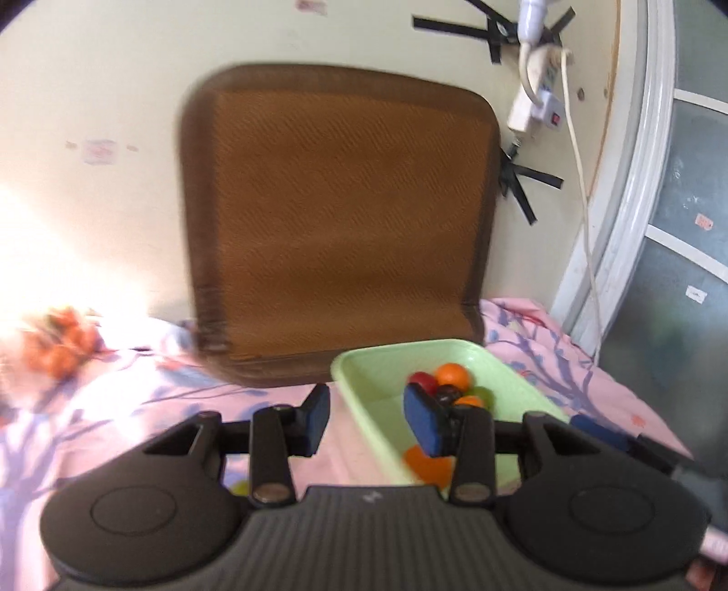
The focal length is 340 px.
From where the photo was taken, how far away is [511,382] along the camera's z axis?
0.317 m

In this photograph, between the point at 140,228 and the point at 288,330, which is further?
the point at 288,330

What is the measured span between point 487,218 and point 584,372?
0.268m

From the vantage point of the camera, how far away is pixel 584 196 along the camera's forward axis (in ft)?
1.132

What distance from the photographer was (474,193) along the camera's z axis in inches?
15.99

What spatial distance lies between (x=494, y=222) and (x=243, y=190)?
13.81 inches

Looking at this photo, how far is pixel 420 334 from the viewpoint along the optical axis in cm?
44.8

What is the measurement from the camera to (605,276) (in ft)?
1.746

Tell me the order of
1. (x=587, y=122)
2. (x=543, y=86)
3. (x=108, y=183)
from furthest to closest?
(x=587, y=122) → (x=543, y=86) → (x=108, y=183)

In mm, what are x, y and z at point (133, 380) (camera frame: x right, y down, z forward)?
(-238, 68, 273)

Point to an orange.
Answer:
[426, 464]

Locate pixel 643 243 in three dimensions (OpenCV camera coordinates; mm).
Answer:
(481, -123, 451)

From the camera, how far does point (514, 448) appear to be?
9.1 cm

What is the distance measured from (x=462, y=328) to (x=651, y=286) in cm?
37.3

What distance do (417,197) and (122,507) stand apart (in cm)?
39.3

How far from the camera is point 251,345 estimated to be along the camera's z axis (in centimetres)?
36.7

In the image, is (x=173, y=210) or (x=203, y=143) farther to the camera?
(x=173, y=210)

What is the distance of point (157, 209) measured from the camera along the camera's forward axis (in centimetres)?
29.0
